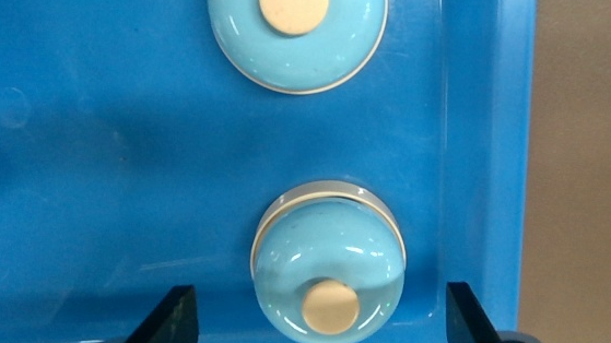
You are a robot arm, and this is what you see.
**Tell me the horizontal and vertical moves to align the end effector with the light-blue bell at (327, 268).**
3 mm to the right and 15 mm up.

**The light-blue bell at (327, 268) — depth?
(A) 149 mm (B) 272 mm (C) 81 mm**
A

